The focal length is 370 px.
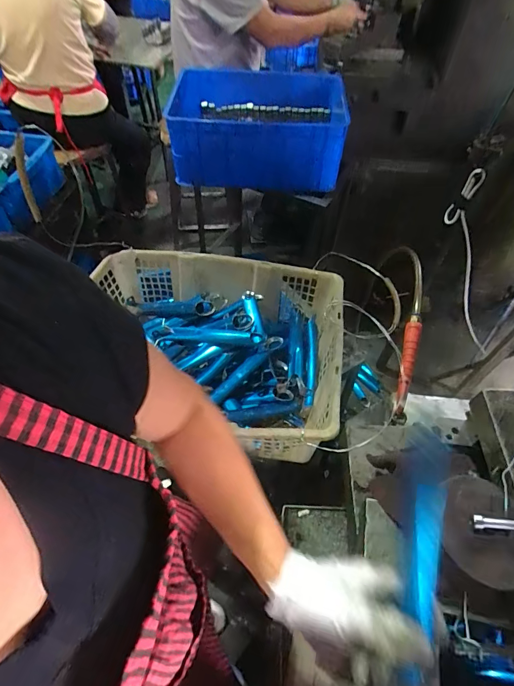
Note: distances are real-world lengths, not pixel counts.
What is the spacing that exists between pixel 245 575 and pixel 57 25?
1839 millimetres

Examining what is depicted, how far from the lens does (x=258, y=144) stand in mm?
1063

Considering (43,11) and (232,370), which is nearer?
(232,370)

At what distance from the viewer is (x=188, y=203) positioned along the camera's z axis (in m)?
1.951

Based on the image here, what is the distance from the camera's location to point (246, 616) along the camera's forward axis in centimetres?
101.4

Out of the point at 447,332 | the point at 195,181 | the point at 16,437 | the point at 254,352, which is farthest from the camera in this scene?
the point at 447,332

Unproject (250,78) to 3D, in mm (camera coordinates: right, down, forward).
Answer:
(-23, -882, 1245)

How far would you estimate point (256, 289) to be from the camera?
2.566ft

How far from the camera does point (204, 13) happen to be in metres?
1.178

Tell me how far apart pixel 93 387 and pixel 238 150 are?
1.030 m

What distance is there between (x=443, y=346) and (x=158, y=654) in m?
1.274

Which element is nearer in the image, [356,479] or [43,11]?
[356,479]

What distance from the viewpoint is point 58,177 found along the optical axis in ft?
4.474

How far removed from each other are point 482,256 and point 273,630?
144.6 centimetres

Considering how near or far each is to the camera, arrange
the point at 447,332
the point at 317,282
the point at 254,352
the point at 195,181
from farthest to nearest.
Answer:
the point at 447,332
the point at 195,181
the point at 317,282
the point at 254,352

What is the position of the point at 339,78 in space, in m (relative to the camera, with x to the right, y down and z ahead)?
(0.270, -0.868, 1.225)

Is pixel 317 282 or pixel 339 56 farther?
pixel 339 56

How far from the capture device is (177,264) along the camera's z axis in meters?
0.764

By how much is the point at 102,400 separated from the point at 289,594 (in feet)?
0.727

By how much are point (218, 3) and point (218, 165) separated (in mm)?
558

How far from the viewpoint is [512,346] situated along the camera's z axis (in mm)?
1115

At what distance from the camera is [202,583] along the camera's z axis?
44.9 cm

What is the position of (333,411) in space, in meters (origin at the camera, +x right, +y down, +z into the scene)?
(0.114, 0.102, 0.554)
